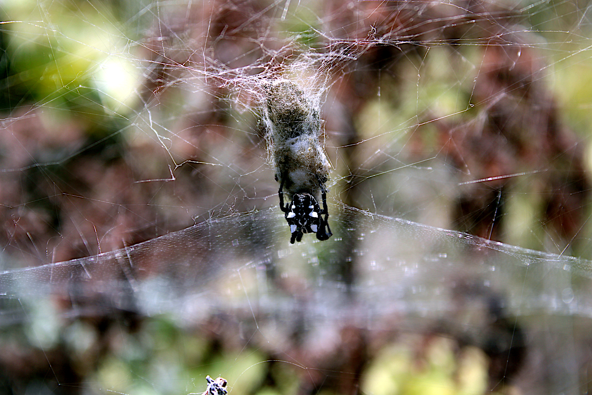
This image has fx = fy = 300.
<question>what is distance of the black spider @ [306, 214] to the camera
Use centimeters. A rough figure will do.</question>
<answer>It's roughly 7 centimeters from the lens.</answer>
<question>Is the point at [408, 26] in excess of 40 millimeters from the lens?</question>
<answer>Yes.</answer>
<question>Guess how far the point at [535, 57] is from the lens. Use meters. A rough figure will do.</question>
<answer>0.07 meters.</answer>
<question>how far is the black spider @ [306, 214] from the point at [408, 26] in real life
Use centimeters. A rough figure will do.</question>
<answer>I'd say 5 centimeters.</answer>
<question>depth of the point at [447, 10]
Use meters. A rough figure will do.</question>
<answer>I'd say 0.07 meters.</answer>
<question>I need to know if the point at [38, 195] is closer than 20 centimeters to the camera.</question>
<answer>Yes.</answer>
